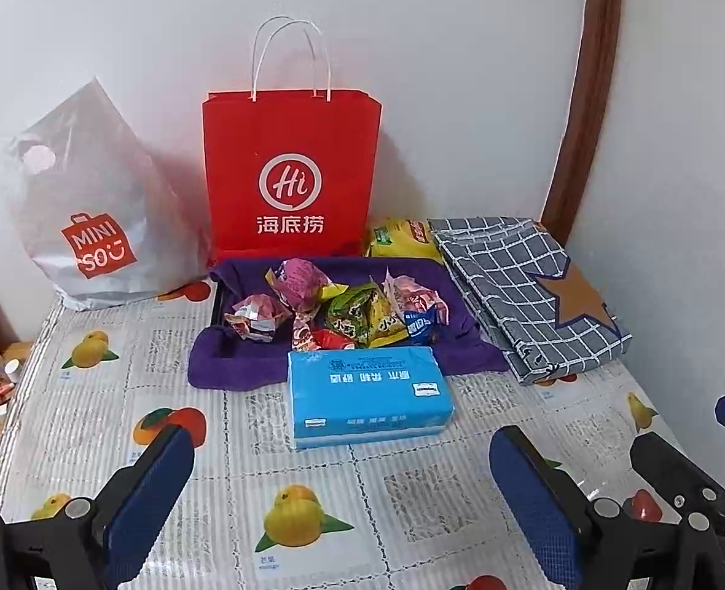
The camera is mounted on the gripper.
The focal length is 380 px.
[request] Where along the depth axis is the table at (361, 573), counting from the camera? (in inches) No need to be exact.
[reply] 10
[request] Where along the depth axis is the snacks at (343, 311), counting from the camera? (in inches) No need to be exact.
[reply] 18
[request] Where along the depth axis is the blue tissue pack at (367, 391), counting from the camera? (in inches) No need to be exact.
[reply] 14
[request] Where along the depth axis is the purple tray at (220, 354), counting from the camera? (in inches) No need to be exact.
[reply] 16
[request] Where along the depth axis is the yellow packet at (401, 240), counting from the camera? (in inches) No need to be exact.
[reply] 24
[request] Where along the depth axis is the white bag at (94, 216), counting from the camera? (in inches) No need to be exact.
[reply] 15
